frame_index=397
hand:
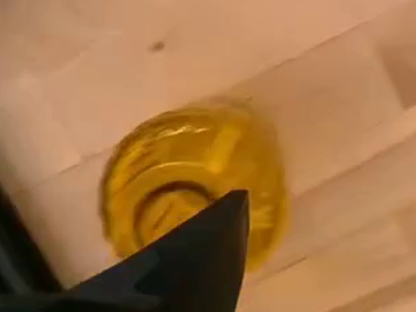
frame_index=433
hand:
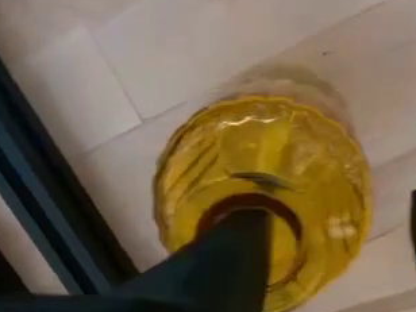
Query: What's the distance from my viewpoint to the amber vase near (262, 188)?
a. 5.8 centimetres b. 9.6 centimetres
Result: b. 9.6 centimetres
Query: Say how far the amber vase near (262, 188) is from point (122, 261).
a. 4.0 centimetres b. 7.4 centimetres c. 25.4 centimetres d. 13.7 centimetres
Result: d. 13.7 centimetres
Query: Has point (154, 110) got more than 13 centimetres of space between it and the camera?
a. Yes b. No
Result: a. Yes
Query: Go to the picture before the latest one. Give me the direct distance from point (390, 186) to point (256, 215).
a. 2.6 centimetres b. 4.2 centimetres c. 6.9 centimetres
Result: c. 6.9 centimetres
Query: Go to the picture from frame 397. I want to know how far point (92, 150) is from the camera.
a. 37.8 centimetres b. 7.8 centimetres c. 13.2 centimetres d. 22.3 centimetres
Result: d. 22.3 centimetres
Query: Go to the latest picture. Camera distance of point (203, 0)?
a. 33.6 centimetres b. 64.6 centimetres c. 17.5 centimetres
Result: c. 17.5 centimetres
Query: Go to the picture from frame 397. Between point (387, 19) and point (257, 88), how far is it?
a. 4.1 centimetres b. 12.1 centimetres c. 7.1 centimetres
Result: c. 7.1 centimetres
